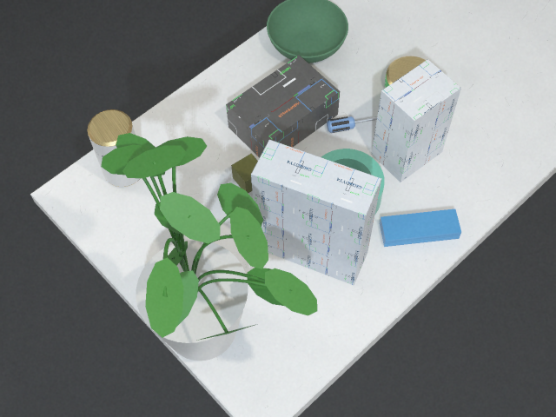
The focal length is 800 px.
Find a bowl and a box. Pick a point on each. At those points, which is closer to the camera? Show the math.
Bowl: pixel (307, 29), depth: about 141.7 cm
Box: pixel (283, 107), depth: about 125.9 cm
Comparison: 125.9 < 141.7
Closer to the camera: box
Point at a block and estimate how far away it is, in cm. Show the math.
Position in the image: (420, 228)
Edge pixels: (381, 231), (459, 223)
Span in the image = sqrt((459 - 381)^2 + (231 - 223)^2) = 78 px
Physical span: about 11.8 cm
Distance = focal length * physical span / span in the image = 800 * 11.8 / 78 = 121.0 cm
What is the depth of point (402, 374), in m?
1.781
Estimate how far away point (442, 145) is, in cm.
126.8
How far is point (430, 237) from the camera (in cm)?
119.7
